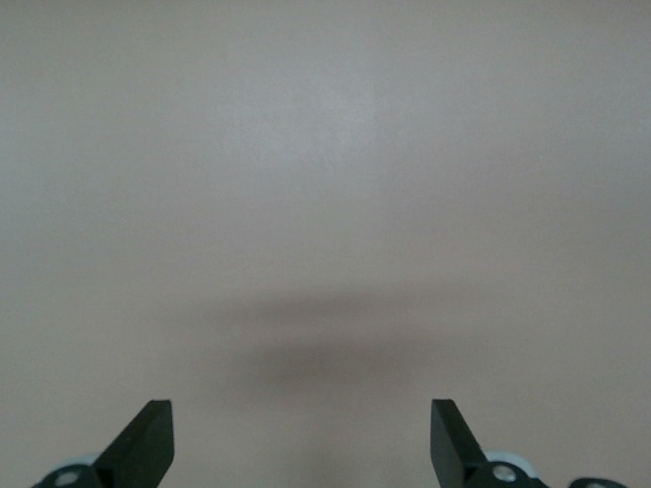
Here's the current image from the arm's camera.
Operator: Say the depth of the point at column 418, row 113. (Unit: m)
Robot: 0.581 metres
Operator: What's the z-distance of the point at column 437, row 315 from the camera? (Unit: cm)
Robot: 61.2 centimetres
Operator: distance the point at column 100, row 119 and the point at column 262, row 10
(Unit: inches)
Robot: 10.2 inches
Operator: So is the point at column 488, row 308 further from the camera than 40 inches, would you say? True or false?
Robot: False
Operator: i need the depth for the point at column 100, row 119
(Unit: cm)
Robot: 58.8 centimetres
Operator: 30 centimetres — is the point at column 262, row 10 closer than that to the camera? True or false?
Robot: False
